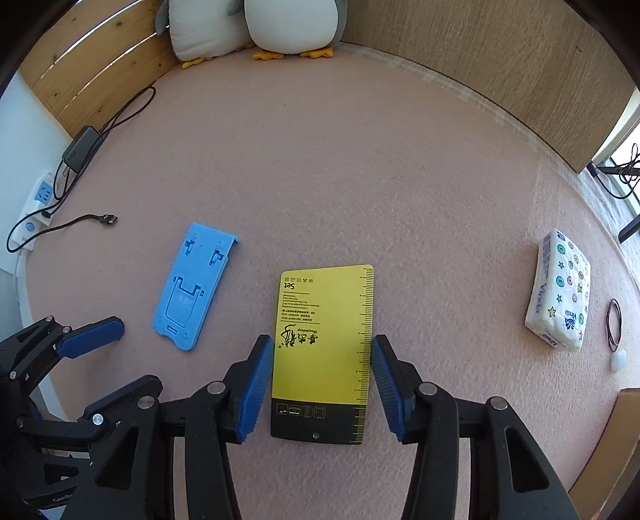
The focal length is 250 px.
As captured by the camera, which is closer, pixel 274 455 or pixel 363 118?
pixel 274 455

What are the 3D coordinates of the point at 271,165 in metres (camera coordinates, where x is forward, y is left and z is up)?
(0.155, 0.034, 0.077)

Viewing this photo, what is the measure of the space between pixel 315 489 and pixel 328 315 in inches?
3.96

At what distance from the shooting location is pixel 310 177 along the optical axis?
15.1 cm

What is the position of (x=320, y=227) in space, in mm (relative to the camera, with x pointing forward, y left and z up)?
(140, 1, 28)

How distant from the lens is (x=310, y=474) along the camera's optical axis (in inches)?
4.03

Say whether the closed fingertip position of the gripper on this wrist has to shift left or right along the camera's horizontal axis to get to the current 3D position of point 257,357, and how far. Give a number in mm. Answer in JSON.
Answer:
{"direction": "left", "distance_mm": 27}

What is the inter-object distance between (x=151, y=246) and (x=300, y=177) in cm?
11.5

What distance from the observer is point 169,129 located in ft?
0.598

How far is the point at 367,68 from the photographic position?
0.197 metres

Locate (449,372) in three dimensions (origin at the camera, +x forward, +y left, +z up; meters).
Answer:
(0.115, -0.069, -0.052)

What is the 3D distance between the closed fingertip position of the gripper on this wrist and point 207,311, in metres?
0.068

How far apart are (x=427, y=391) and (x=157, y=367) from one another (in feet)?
0.483

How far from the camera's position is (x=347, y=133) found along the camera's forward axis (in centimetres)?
16.3

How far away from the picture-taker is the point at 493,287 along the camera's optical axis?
12.6 centimetres

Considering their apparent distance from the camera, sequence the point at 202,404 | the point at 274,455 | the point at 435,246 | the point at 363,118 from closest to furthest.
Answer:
the point at 202,404, the point at 274,455, the point at 435,246, the point at 363,118

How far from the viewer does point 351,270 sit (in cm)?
12.7

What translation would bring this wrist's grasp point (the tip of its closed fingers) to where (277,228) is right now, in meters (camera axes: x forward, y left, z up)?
(0.012, 0.027, 0.065)

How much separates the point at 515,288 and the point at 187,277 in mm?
205

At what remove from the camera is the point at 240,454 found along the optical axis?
0.106 m

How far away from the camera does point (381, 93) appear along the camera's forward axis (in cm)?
18.0

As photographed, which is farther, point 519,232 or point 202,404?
point 519,232

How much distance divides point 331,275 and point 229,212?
78 millimetres

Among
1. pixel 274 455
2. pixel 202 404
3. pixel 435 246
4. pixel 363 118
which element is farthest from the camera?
pixel 363 118

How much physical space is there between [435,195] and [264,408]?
6.46 inches

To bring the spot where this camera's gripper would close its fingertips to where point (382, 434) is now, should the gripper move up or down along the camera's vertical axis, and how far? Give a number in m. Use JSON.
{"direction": "down", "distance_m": 0.046}

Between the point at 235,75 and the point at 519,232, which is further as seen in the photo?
the point at 235,75
